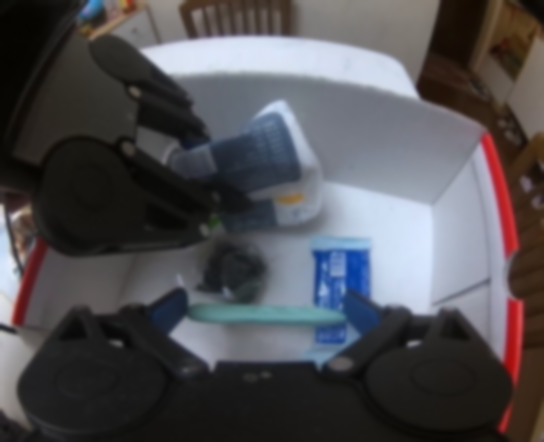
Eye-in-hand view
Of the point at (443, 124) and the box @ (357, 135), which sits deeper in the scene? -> The box @ (357, 135) is further.
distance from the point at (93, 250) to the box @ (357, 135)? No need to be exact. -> It's about 186 mm.
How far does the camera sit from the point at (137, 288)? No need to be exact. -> Somewhere near 205 mm.
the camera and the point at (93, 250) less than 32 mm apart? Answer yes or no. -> no
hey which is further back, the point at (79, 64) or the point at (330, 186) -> The point at (330, 186).
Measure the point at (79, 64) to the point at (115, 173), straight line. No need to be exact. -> Around 61 mm, point to point.
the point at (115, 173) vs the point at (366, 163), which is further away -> That's the point at (366, 163).
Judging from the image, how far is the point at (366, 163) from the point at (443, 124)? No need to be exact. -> It's about 78 mm.
